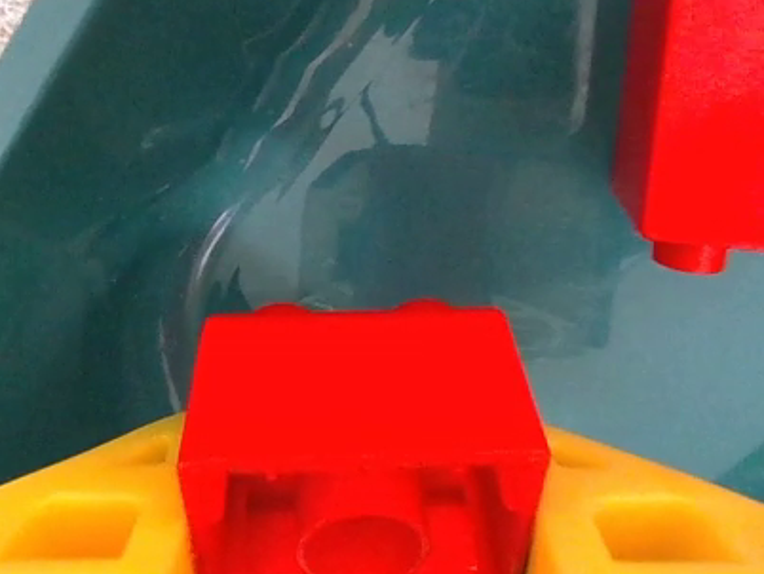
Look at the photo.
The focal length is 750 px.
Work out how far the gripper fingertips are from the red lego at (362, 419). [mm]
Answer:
27 millimetres
